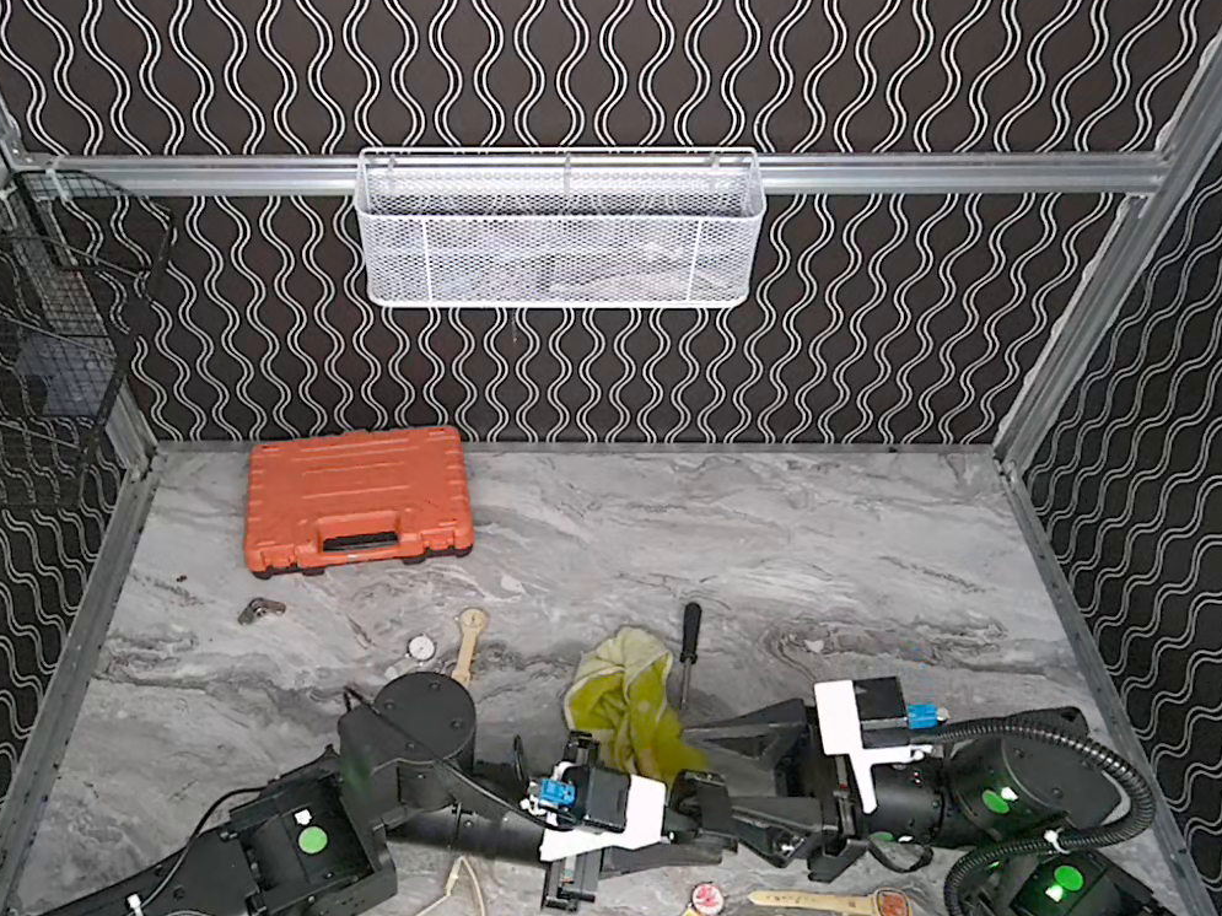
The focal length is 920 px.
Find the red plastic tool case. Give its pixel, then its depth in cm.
(399, 496), 111.7 cm
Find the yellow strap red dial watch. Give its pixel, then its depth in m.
(706, 900), 0.857 m
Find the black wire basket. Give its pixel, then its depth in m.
(1, 377), 0.963 m
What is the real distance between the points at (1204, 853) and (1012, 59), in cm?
80.9
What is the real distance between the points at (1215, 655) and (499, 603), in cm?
73.0
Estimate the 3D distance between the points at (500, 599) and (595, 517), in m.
0.173
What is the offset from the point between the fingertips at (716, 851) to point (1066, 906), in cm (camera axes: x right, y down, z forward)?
20.0, 2.6, -1.9
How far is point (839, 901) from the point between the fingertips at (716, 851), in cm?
38.5
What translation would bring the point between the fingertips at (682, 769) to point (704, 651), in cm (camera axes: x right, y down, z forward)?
10.3, -2.0, 46.2
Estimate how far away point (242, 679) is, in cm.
101.4
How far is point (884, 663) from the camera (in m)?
1.025
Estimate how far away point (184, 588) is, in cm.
109.4
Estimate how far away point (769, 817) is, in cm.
53.8
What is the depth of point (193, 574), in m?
1.105
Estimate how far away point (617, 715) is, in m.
0.956
